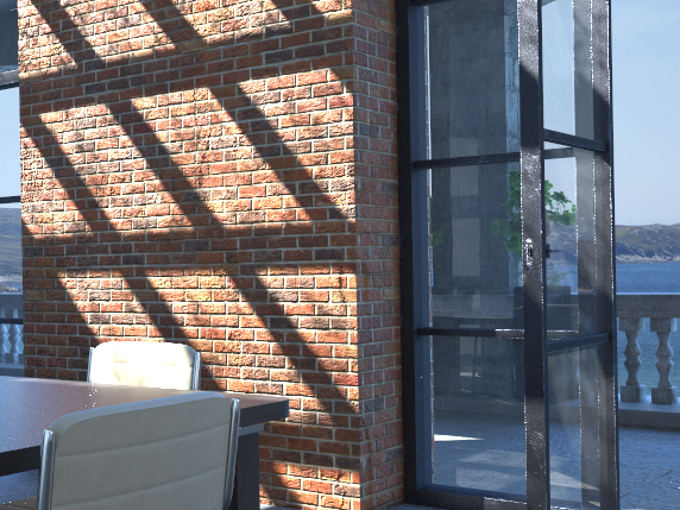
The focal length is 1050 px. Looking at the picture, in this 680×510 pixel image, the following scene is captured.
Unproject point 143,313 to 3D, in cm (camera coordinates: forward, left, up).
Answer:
(575, 108, -32)

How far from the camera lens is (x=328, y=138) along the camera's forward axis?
16.6 ft

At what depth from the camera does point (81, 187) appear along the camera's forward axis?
6.02 meters

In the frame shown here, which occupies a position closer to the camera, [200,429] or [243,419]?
[200,429]

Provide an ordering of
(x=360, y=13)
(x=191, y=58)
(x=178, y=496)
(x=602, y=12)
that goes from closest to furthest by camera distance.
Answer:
1. (x=178, y=496)
2. (x=602, y=12)
3. (x=360, y=13)
4. (x=191, y=58)

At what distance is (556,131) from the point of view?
426 centimetres

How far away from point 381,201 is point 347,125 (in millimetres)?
422

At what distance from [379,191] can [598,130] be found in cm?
107

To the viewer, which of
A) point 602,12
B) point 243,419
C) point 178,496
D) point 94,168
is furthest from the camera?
point 94,168

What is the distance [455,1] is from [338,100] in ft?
2.58

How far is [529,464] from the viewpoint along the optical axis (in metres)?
4.10

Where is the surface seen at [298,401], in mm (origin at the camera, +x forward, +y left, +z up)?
(5153, 202, -717)

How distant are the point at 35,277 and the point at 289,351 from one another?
1.94 meters

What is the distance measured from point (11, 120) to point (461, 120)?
11.3ft

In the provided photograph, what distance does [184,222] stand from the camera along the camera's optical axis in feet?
18.3

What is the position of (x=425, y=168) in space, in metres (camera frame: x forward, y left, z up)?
(5.30, -0.42, 0.43)

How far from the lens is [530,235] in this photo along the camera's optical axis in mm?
4099

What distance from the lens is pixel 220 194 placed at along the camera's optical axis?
544 centimetres

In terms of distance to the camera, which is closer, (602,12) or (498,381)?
(602,12)

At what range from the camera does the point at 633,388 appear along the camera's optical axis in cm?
816

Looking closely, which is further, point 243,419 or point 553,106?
point 553,106

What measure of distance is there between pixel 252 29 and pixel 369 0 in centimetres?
62

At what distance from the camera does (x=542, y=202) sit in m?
4.09
